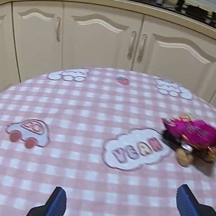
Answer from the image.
- From the camera, how far is the pink checked tablecloth at (x=63, y=132)?
- approximately 24.1 centimetres
- I'd like the distance from the camera to the peanut shell at (x=184, y=156).
- approximately 21.6 centimetres
- For the magenta snack wrapper at (x=194, y=130) and pixel (x=99, y=112), whose distance to the camera is larger?
- pixel (x=99, y=112)
- I want to know how far pixel (x=90, y=210) is from the camera.
- approximately 16.7 centimetres
